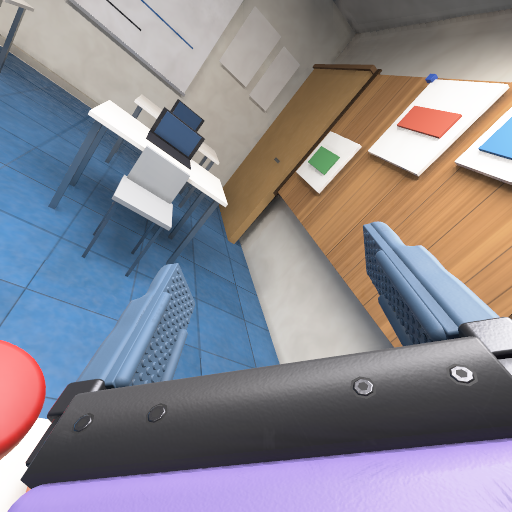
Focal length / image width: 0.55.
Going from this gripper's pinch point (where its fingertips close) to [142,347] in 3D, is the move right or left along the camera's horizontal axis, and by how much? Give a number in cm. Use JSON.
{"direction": "left", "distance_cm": 4.8}

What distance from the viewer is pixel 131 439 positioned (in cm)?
5.8

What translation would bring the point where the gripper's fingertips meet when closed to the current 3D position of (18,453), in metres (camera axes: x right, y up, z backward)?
(-0.373, -0.297, -0.292)

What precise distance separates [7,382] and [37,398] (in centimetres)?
1.3

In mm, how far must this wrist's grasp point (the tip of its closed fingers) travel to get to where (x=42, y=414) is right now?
1344

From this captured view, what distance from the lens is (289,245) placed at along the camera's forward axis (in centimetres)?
307.8

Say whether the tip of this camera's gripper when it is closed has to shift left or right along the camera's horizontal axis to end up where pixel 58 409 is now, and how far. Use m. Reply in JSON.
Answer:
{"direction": "left", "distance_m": 0.064}

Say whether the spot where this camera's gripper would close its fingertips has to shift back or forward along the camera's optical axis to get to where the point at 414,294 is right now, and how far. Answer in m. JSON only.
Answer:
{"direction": "back", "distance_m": 0.063}

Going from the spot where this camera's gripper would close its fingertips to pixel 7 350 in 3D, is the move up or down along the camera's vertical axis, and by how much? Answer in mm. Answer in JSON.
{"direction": "down", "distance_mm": 34}

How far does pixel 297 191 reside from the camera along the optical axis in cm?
299.2

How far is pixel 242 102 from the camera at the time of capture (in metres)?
4.485

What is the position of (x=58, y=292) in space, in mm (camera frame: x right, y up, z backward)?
(-1021, -189, -1497)

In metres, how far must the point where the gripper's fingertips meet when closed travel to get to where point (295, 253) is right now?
2.808

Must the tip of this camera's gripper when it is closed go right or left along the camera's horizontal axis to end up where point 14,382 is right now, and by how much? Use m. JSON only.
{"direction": "left", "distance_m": 0.106}

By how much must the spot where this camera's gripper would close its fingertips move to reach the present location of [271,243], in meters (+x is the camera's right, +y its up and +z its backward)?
(0.172, 0.152, -3.220)

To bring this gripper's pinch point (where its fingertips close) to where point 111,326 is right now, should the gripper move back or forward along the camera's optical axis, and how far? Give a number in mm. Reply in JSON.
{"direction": "forward", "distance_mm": 1406}

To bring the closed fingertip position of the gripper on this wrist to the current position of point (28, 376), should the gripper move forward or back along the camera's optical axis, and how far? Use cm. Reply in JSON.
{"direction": "back", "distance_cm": 3.2}

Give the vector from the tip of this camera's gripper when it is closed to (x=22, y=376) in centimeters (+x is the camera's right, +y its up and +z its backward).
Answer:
(-10.5, -4.4, 3.3)

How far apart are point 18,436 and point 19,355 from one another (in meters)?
0.033
